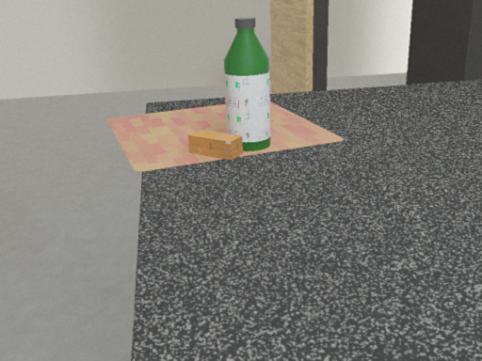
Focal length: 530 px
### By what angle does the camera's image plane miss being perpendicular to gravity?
69 deg.

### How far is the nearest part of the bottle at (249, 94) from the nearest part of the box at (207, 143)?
0.010 m.

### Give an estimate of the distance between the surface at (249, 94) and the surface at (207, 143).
0.095 m.

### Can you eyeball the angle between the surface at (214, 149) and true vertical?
0 deg.

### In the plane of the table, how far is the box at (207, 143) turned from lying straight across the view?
32 deg.

